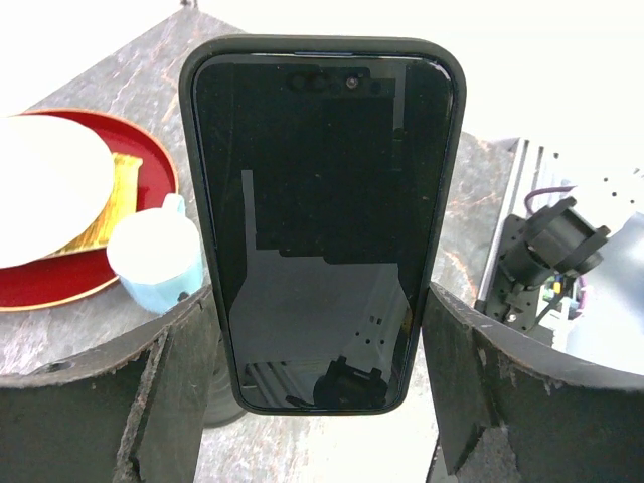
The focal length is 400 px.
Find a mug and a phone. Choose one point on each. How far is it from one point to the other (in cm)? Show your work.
Mug: pixel (155, 242), depth ≈ 37.8 cm
Phone: pixel (323, 138), depth ≈ 10.9 cm
Offset in the image plane ≈ 16.7 cm
Depth offset = 37.8 − 10.9 = 26.9 cm
Total distance = √(offset in the image plane² + depth offset²) = √(16.7² + 26.9²) = 31.7 cm
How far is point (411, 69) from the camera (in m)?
0.10
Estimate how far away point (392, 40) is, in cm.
9.8
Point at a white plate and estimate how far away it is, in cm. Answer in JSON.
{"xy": [56, 165], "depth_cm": 48.4}
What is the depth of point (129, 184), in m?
0.50
